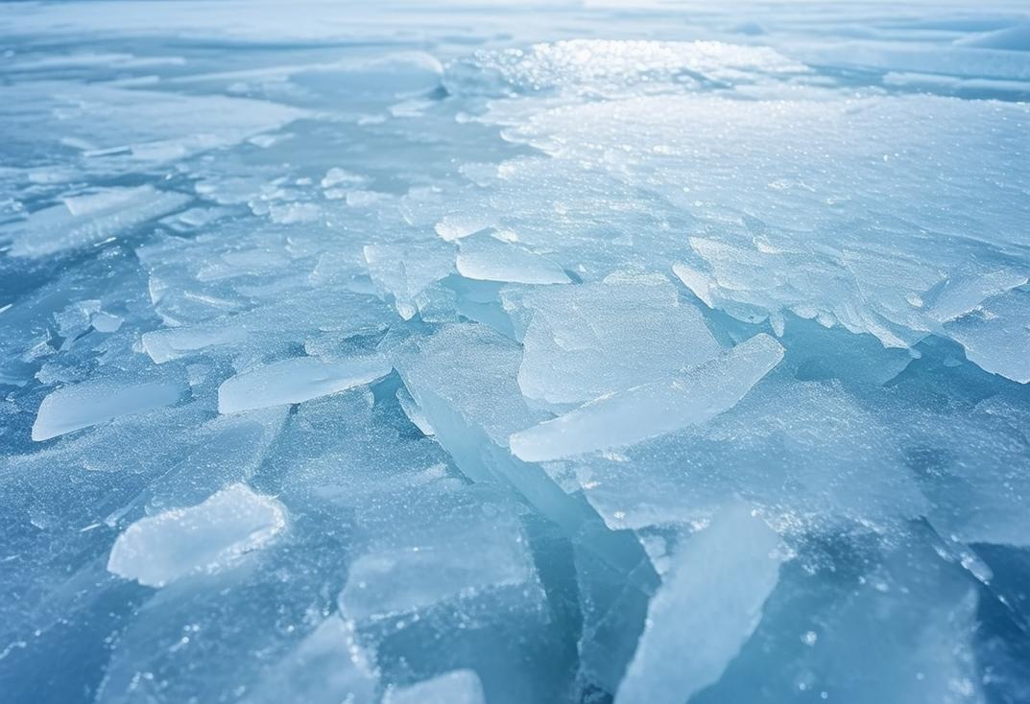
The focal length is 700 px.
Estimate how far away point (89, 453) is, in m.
1.081
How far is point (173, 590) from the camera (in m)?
0.924
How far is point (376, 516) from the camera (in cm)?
98.5
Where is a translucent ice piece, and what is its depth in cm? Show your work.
Position in the image: (652, 406)
Edge pixels: (516, 455), (781, 356)
Span in pixels = √((781 − 516)² + (455 − 356)²) = 283 px
True span ≈ 42.0 cm
Distance from the camera = focal length × true span ÷ span in pixels = 700 × 42.0 ÷ 283 = 103.9 cm
